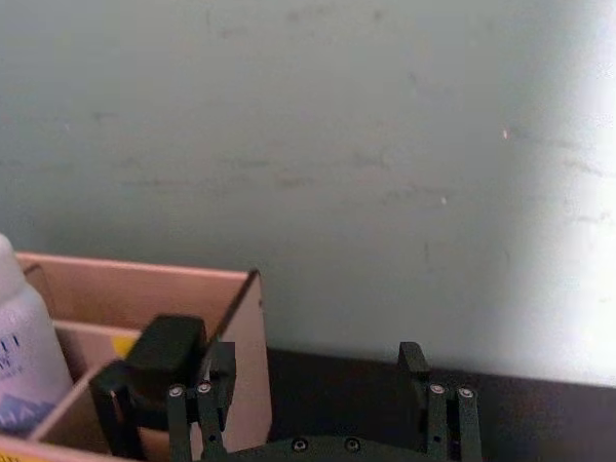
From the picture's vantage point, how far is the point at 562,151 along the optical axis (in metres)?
0.285

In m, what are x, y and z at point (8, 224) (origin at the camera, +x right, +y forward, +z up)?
(-0.304, 0.399, 0.007)

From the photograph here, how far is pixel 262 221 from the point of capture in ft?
1.142

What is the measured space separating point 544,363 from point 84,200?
0.444m

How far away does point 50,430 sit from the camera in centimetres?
20.0

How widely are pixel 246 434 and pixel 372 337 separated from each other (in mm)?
164

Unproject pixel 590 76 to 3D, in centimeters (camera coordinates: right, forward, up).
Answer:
(18.3, 26.2, 10.0)

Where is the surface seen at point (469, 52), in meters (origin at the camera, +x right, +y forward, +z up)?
(0.107, 0.267, 0.118)

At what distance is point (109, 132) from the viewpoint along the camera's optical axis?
0.336m

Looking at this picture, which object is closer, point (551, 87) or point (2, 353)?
point (2, 353)

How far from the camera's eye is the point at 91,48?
12.09 inches

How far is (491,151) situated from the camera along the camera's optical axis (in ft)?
0.958

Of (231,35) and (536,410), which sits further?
(536,410)

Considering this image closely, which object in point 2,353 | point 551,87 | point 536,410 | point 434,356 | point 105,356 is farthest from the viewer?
point 434,356

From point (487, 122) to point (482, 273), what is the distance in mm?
123

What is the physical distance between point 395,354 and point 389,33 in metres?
0.277

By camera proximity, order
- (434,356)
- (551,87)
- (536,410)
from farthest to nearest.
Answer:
(434,356) > (536,410) > (551,87)

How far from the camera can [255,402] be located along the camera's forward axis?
0.267 meters

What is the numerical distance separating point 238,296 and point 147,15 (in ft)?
0.714

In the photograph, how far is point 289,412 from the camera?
325 millimetres

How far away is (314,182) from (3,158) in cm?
29.3

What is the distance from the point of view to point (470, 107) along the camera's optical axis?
0.924ft

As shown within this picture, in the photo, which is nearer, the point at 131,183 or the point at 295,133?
the point at 295,133
